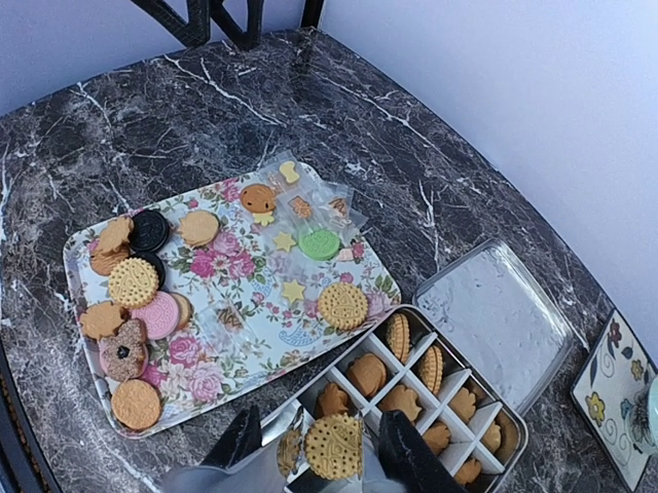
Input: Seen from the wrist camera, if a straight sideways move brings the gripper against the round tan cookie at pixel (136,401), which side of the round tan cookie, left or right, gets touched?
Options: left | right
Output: right
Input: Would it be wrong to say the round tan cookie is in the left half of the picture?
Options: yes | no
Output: no
